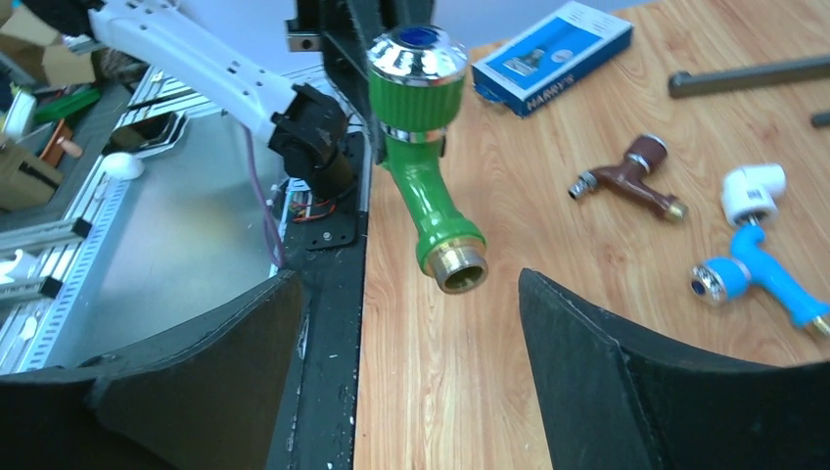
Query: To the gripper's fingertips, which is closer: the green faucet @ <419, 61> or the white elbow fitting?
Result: The green faucet
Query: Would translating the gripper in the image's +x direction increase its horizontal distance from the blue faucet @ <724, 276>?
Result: Nope
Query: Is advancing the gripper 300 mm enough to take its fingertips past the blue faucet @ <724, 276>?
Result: Yep
